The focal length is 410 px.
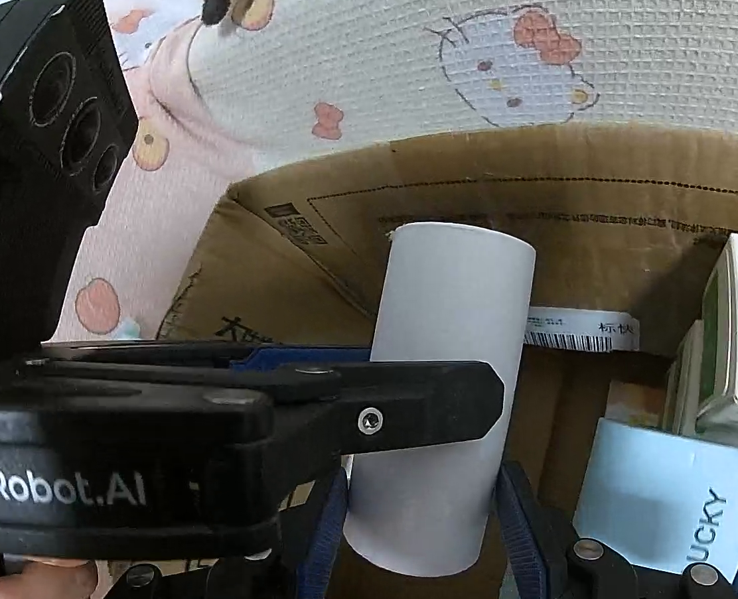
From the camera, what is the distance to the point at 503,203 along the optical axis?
125 millimetres

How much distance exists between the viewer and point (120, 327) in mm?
451

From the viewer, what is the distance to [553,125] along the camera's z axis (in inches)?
3.73

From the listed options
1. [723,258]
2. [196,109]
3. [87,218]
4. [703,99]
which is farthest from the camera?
[196,109]

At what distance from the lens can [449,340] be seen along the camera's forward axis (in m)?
0.099

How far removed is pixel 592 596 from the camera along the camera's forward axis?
0.051m

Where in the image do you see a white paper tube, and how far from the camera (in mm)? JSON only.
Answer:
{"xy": [454, 287], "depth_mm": 100}

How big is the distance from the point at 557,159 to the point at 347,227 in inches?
3.53

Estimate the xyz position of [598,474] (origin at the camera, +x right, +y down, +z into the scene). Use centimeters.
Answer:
(6.5, 4.9, 9.5)

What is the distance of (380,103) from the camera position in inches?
12.83

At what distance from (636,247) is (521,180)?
1.76 inches

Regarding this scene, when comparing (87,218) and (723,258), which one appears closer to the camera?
(723,258)

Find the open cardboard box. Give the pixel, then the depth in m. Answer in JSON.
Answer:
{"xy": [614, 196], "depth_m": 0.101}

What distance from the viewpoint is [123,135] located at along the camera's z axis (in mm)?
120

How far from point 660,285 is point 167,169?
0.524 meters

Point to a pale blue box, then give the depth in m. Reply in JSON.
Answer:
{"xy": [668, 501], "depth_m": 0.076}

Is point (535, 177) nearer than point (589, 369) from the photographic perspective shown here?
Yes

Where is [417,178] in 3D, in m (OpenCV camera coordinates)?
(0.015, -0.040, 0.130)

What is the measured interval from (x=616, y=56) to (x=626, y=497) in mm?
255

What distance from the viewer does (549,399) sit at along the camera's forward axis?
23.1cm
